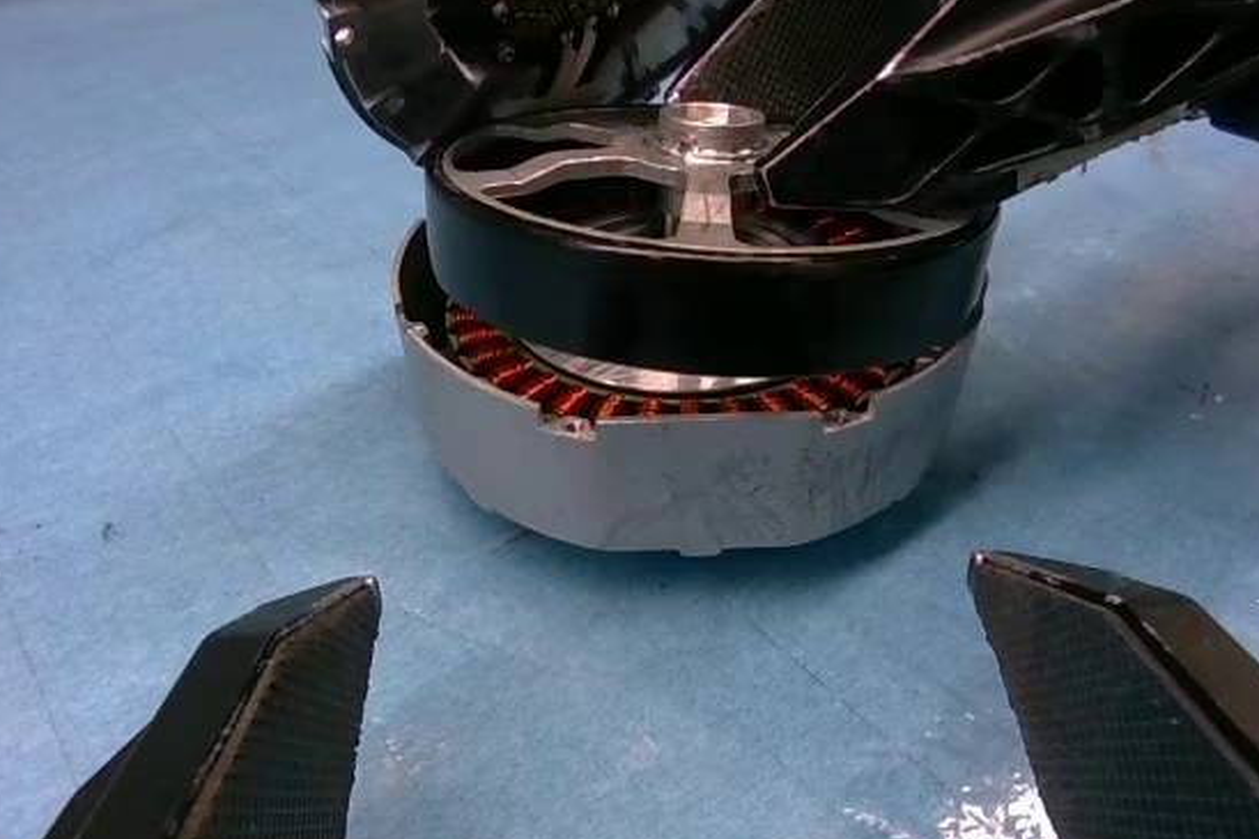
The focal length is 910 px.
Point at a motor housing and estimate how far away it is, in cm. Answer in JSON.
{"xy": [678, 470], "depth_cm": 12.0}
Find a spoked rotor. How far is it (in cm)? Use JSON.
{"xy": [704, 263], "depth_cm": 10.4}
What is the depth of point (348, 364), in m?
0.181
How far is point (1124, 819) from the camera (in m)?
0.077
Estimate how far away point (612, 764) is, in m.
0.117
